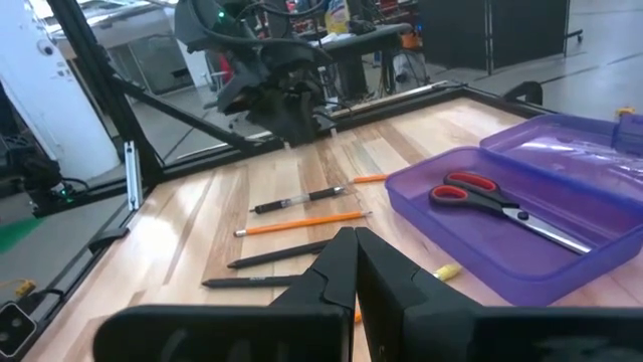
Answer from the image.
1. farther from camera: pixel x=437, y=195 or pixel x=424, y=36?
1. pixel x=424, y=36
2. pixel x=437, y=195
1.
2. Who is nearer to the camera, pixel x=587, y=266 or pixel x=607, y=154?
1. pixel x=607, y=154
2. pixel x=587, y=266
2.
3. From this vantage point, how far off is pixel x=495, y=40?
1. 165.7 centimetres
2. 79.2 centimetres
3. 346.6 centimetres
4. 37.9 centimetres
3.
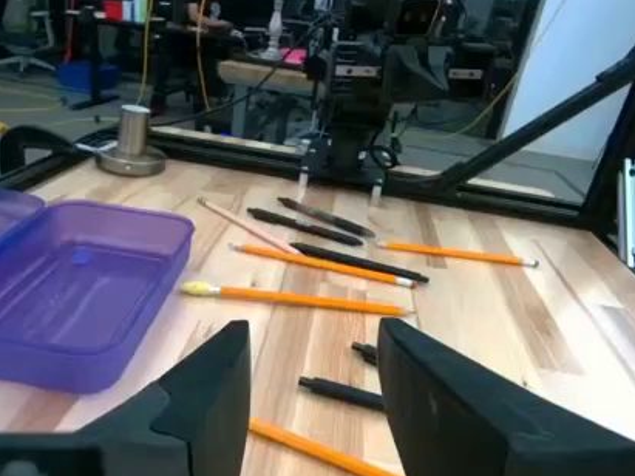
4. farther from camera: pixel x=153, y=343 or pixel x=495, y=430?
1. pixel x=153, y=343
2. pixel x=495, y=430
1.
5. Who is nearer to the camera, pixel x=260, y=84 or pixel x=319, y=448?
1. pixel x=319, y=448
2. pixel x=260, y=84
1.
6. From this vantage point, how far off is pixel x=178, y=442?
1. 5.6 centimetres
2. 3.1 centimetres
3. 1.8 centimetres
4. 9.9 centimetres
1.
